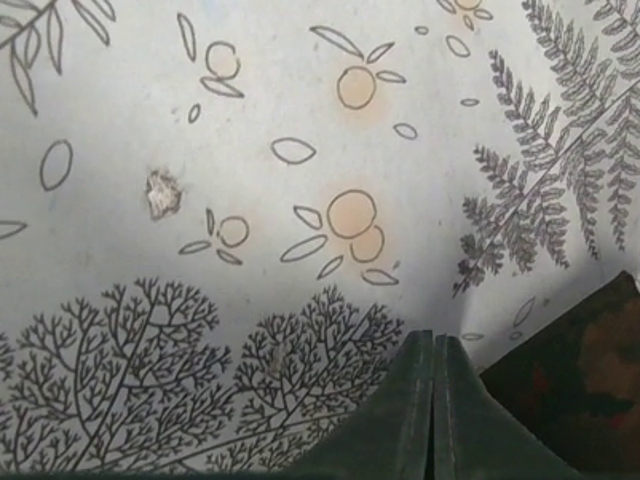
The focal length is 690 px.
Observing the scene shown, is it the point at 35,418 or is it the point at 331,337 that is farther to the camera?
the point at 331,337

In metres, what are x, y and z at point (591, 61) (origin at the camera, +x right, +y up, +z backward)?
(0.068, 0.045, -0.164)

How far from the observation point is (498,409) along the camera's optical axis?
0.10 meters

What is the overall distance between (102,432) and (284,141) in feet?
0.19

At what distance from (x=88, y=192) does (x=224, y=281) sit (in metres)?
0.03

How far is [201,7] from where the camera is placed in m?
0.11

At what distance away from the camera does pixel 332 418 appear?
0.14 meters

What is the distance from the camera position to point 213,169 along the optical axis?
120mm

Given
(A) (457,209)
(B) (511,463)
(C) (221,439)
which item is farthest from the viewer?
(A) (457,209)

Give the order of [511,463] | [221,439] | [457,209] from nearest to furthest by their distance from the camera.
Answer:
[511,463]
[221,439]
[457,209]

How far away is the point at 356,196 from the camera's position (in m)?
0.14

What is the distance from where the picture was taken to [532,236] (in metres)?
0.17

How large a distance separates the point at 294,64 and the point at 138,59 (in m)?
0.03

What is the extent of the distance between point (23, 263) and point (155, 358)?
2.6 centimetres

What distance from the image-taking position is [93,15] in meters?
0.11

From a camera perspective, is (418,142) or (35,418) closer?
(35,418)

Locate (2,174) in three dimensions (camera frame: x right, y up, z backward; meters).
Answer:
(-0.043, 0.009, -0.104)

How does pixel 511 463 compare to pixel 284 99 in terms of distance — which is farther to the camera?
pixel 284 99

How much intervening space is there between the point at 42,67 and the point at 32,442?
5.6cm

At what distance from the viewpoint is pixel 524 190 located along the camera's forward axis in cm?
16.0

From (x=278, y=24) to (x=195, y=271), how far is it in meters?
0.04

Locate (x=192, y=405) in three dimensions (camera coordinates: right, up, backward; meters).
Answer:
(-0.022, -0.029, -0.126)

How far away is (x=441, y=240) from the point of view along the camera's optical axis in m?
0.15
